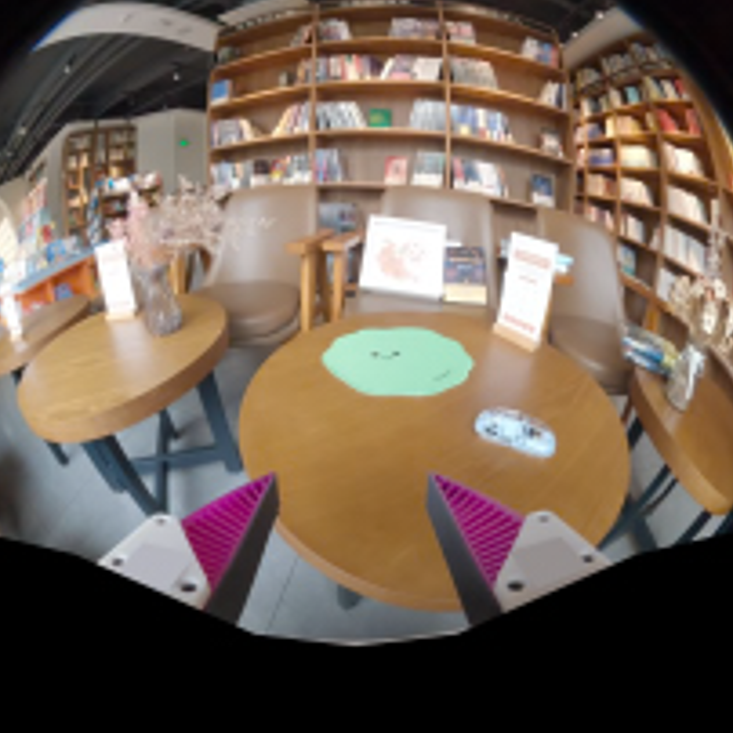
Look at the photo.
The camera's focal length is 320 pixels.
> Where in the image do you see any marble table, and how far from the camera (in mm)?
The camera can't see the marble table from here.
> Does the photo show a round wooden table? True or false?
true
